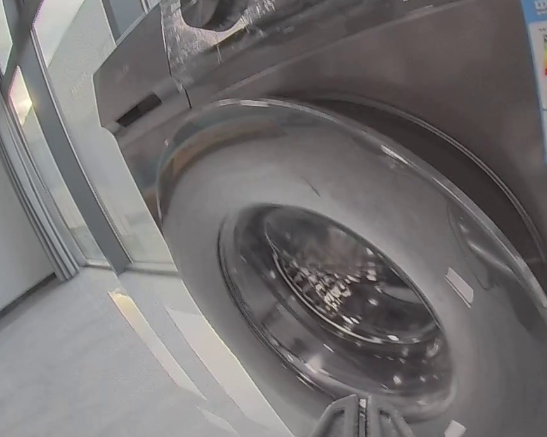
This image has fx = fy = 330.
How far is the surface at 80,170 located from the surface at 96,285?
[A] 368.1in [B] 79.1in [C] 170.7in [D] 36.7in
[D]

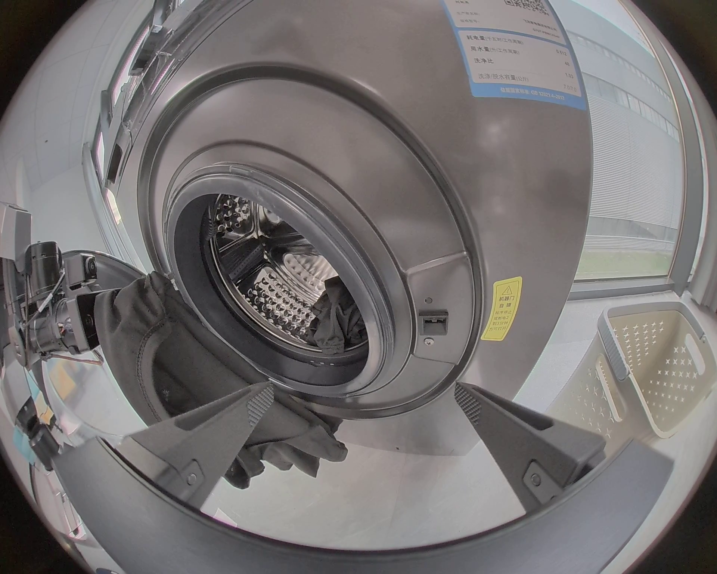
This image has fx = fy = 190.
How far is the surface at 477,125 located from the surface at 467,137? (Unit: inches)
0.3in.

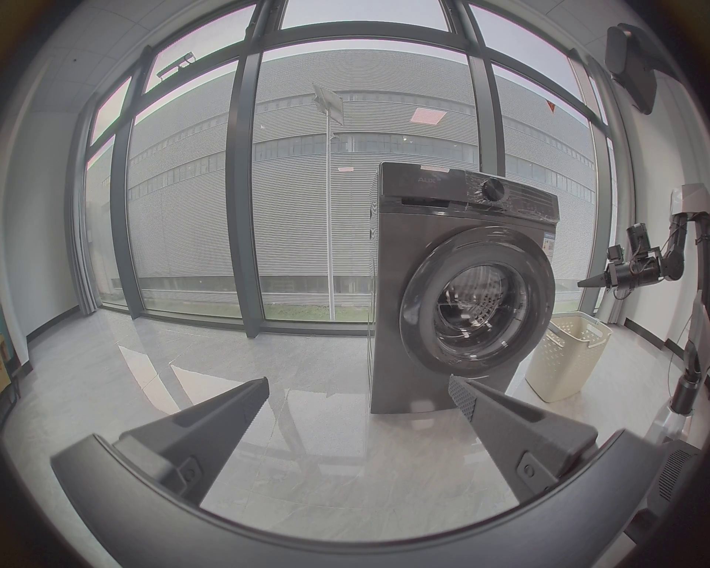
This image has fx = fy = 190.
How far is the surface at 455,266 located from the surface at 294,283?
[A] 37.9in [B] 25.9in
[A]

